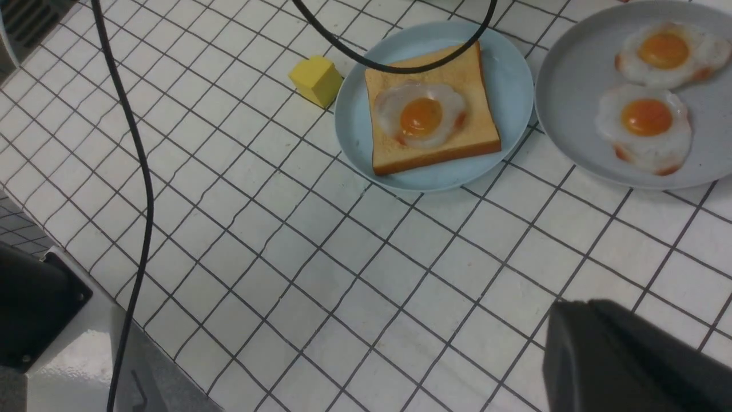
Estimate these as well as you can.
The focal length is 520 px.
<question>How far away from the viewer does point x=75, y=60 sit?</question>
<answer>26.8 in</answer>
<question>Quick one: depth of point x=502, y=275?</question>
<answer>16.5 in</answer>
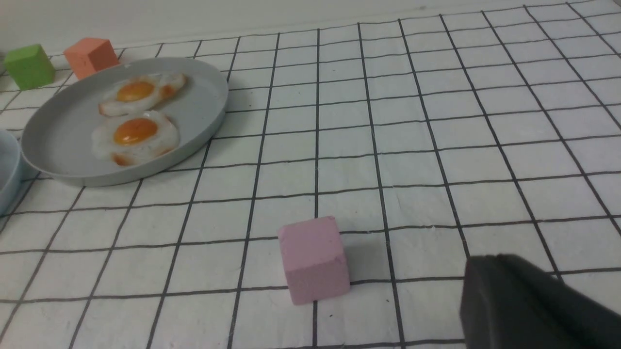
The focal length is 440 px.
<question>How far away from the viewer does point x=473, y=40 sit?</question>
<answer>18.5 in</answer>
<question>Quick one: depth of point x=486, y=79?</question>
<answer>16.3 in</answer>
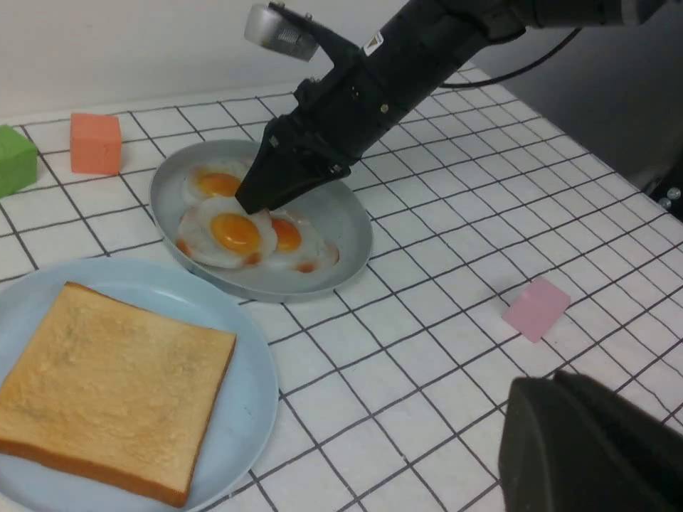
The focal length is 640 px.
<question>How far away from the viewer does point x=238, y=487 sit?</question>
<answer>15.1 in</answer>
<question>Quick one: depth of point x=594, y=464?</question>
<answer>3.4 in</answer>
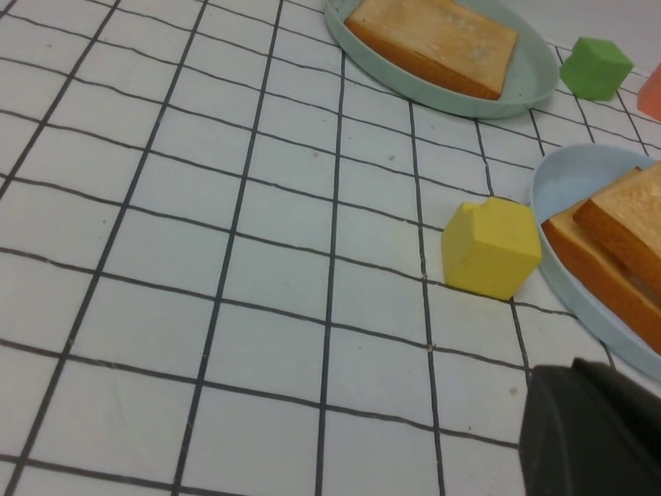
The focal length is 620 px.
<question>How far away from the viewer does point x=1, y=228 sit?</question>
<answer>10.0 in</answer>
<question>Quick one: depth of point x=32, y=475?</question>
<answer>7.5 in</answer>
